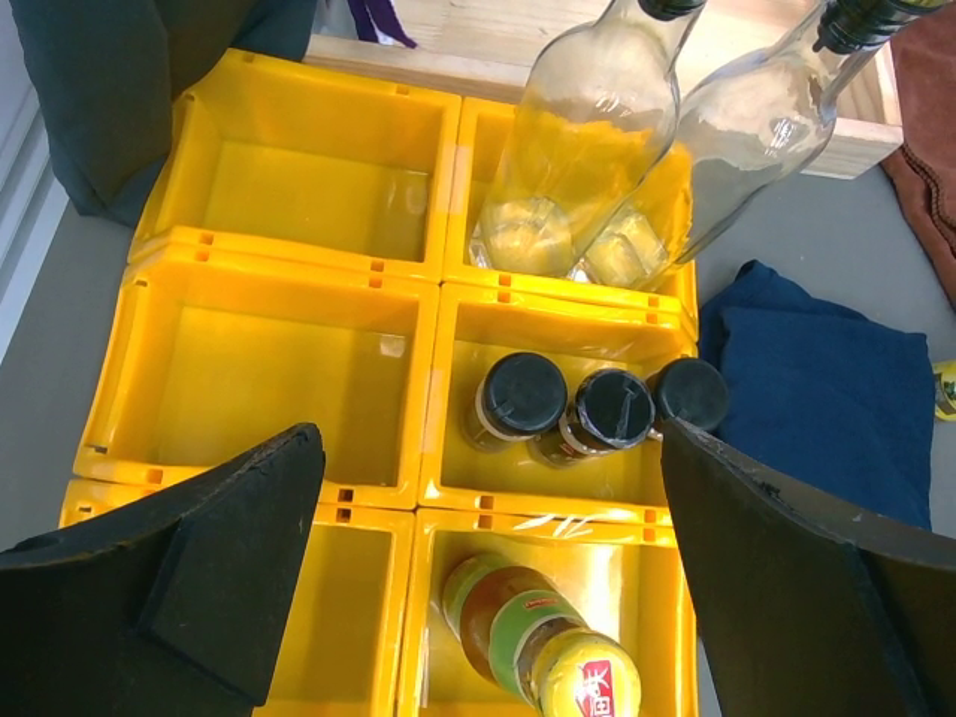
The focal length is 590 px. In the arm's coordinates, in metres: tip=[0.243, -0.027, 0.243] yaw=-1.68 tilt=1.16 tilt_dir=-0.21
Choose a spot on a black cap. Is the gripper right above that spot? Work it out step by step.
Black cap: at (526, 389)
Going straight down, the gripper lands at: (429, 478)
Error right in the image ≈ 0.043 m
Error up in the image ≈ 0.041 m
Image right, in the arm's axes = (cos(yaw), sin(yaw)) = (cos(-1.68), sin(-1.68)) = (-0.109, -0.994)
Image up, in the arm's axes = (-sin(yaw), cos(yaw)) = (0.994, -0.109)
Move = error right × image right + error up × image up = 0.043 × (-0.109, -0.994) + 0.041 × (0.994, -0.109) = (0.036, -0.047) m
Goal = tip + move = (0.243, -0.027) + (0.036, -0.047) = (0.279, -0.074) m
Length of the move = √(0.036² + (-0.047)²) = 0.059 m
Lined up (within 0.02 m)? 0.059 ≥ 0.02, so no
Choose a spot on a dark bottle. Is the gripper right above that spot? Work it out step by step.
Dark bottle: at (608, 417)
Going straight down, the gripper lands at: (429, 478)
Error right in the image ≈ 0.084 m
Error up in the image ≈ 0.027 m
Image right, in the arm's axes = (cos(yaw), sin(yaw)) = (cos(-1.68), sin(-1.68)) = (-0.109, -0.994)
Image up, in the arm's axes = (-sin(yaw), cos(yaw)) = (0.994, -0.109)
Move = error right × image right + error up × image up = 0.084 × (-0.109, -0.994) + 0.027 × (0.994, -0.109) = (0.018, -0.086) m
Goal = tip + move = (0.243, -0.027) + (0.018, -0.086) = (0.261, -0.113) m
Length of the move = √(0.018² + (-0.086)²) = 0.088 m
Lined up (within 0.02 m)? 0.088 ≥ 0.02, so no
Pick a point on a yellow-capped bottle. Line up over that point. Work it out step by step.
Yellow-capped bottle: at (529, 643)
Going straight down, the gripper lands at: (429, 478)
Error right in the image ≈ 0.028 m
Error up in the image ≈ -0.062 m
Image right, in the arm's axes = (cos(yaw), sin(yaw)) = (cos(-1.68), sin(-1.68)) = (-0.109, -0.994)
Image up, in the arm's axes = (-sin(yaw), cos(yaw)) = (0.994, -0.109)
Move = error right × image right + error up × image up = 0.028 × (-0.109, -0.994) + (-0.062) × (0.994, -0.109) = (-0.065, -0.021) m
Goal = tip + move = (0.243, -0.027) + (-0.065, -0.021) = (0.178, -0.048) m
Length of the move = √((-0.065)² + (-0.021)²) = 0.068 m
Lined up before moving (within 0.02 m)? 0.068 ≥ 0.02, so no
